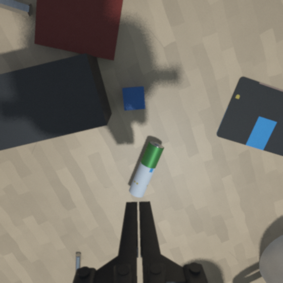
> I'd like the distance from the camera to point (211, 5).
~167 mm
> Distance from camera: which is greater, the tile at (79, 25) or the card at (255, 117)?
The card
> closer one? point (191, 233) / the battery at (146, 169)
The battery at (146, 169)
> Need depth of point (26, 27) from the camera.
~166 mm
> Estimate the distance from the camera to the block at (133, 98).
~175 mm
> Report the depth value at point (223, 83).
~185 mm
